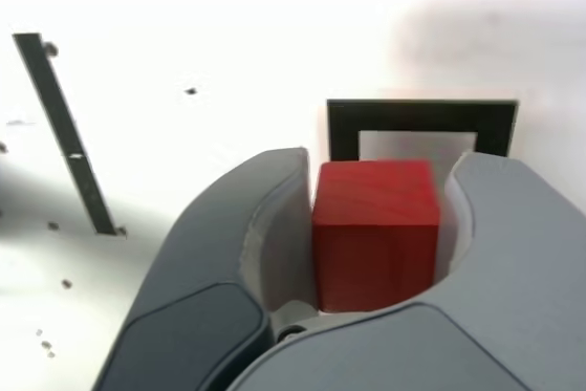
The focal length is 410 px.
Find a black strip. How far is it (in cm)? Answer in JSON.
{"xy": [64, 146], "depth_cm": 28.1}
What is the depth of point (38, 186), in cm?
30.7
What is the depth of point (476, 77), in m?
0.201
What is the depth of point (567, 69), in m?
0.191
